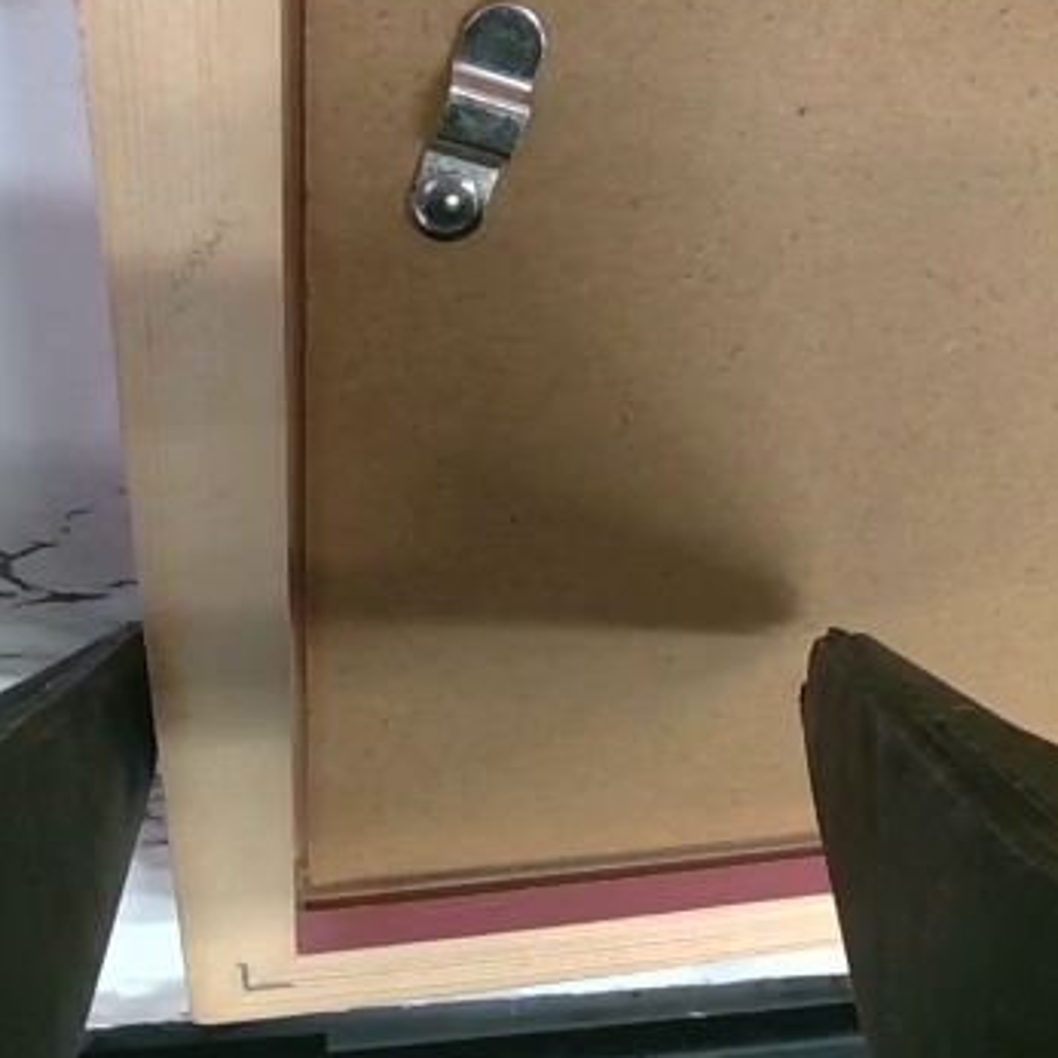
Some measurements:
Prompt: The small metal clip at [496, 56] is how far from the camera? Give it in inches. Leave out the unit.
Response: 5

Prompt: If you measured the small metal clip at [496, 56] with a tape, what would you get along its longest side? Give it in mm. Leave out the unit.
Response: 25

